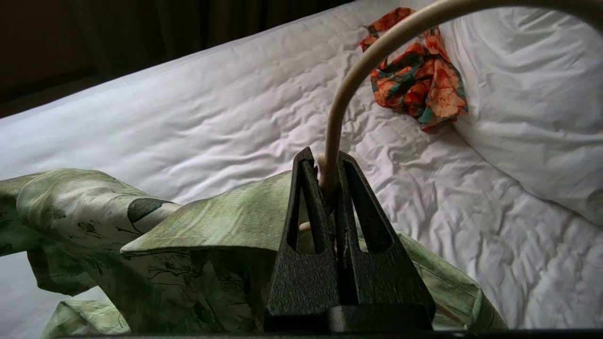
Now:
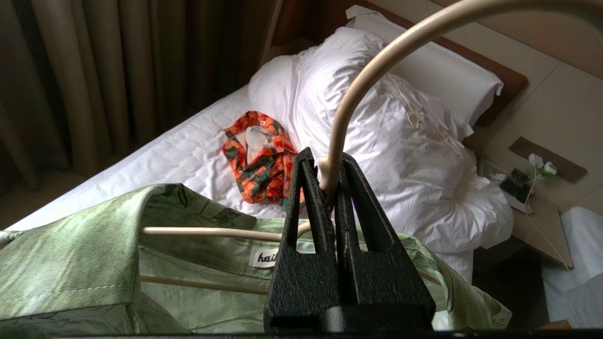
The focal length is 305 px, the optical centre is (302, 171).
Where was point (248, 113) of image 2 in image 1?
[397, 10]
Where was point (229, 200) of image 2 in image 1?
[358, 98]
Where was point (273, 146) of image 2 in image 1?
[426, 45]
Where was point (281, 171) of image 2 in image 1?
[430, 76]
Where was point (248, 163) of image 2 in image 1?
[389, 62]
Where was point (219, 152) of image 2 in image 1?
[357, 47]
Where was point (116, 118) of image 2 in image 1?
[250, 12]
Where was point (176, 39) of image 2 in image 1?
out of view
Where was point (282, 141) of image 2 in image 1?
[437, 44]
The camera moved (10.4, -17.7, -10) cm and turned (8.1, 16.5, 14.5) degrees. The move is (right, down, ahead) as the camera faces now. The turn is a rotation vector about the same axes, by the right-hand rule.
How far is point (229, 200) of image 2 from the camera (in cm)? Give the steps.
Same point in image 1: (358, 98)
Lens distortion: small
Without the rotation = (358, 98) rotated by (-8.1, -16.5, -14.5) degrees = (256, 142)
Parallax in y = 142 − 200 = -58 px
Pixels from centre = 142 − 171 = -29 px
Depth = (focal length × move down − pixels from centre × move ahead) ÷ parallax = (305 × (-17.7) − (-29) × (-10)) ÷ (-58) = (-5398.5 − 290) ÷ (-58) = -5688.5 ÷ (-58) = 98.1 cm
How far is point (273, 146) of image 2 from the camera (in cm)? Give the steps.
Same point in image 1: (426, 45)
Lens distortion: small
Without the rotation = (426, 45) rotated by (-8.1, -16.5, -14.5) degrees = (303, 85)
Parallax in y = 85 − 146 = -61 px
Pixels from centre = 85 − 171 = -86 px
Depth = (focal length × move down − pixels from centre × move ahead) ÷ parallax = (305 × (-17.7) − (-86) × (-10)) ÷ (-61) = (-5398.5 − 860) ÷ (-61) = -6258.5 ÷ (-61) = 102.6 cm
